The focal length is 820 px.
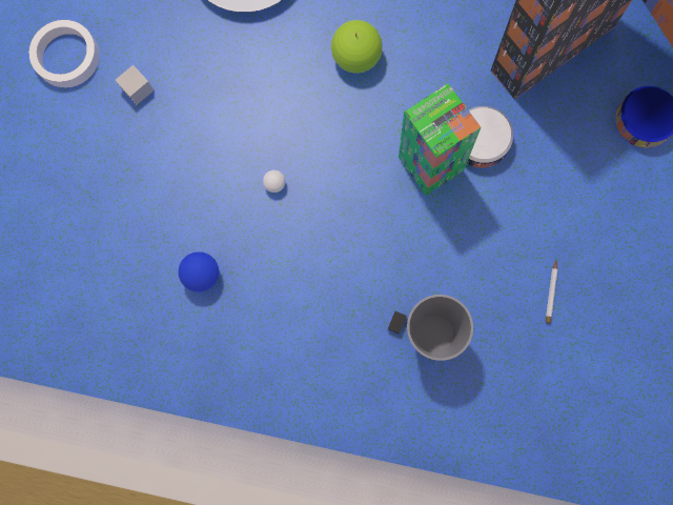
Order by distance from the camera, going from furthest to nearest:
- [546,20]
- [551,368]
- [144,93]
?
[144,93] → [551,368] → [546,20]

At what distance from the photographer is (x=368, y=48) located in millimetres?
1168

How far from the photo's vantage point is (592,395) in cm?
112.9

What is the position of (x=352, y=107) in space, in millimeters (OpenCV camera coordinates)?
(24, -216, 1219)

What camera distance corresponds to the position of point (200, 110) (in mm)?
1227

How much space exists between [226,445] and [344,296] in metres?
0.386

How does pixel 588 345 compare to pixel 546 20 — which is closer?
pixel 546 20

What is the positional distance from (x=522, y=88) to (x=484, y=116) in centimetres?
7.1

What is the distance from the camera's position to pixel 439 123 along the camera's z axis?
1011 mm

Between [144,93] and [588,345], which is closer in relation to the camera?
[588,345]

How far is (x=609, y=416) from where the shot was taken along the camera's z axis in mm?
1122

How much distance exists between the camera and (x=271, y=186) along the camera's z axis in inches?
46.16

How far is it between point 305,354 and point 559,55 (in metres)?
0.554

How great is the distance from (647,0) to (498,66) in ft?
0.844

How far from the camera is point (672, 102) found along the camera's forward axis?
1.166 m

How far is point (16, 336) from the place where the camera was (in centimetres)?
117.5

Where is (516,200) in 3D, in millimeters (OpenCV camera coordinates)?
(262, -76, 1184)
